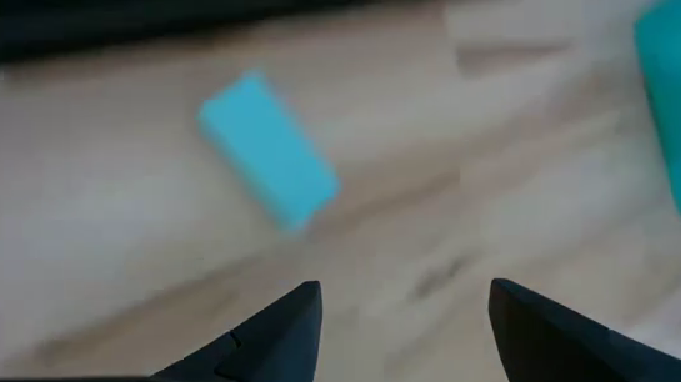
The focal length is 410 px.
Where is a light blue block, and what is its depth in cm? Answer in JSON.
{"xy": [270, 149], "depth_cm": 16.6}
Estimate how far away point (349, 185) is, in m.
0.195
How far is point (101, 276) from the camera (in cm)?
15.1
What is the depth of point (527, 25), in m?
0.251
